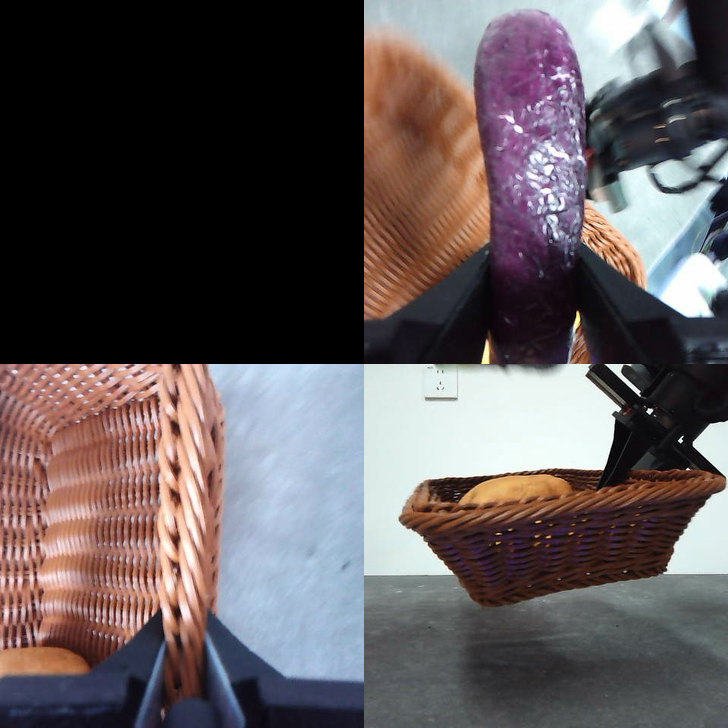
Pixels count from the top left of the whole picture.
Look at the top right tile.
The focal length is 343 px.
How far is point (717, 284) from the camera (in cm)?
50.3
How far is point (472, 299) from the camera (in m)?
0.095
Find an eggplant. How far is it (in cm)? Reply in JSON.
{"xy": [529, 166], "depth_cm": 9.3}
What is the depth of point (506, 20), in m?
0.095
